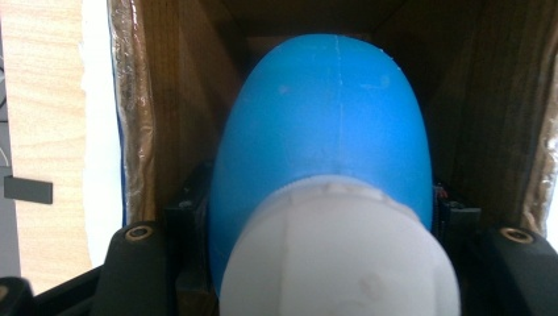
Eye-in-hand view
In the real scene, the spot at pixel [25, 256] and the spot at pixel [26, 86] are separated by 15.4 centimetres, point to point.
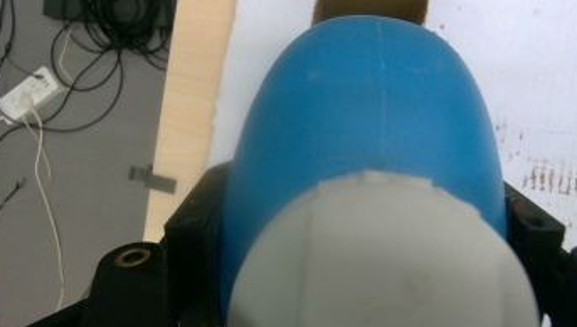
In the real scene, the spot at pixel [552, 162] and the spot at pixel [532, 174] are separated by 3.0 centimetres, point to point.
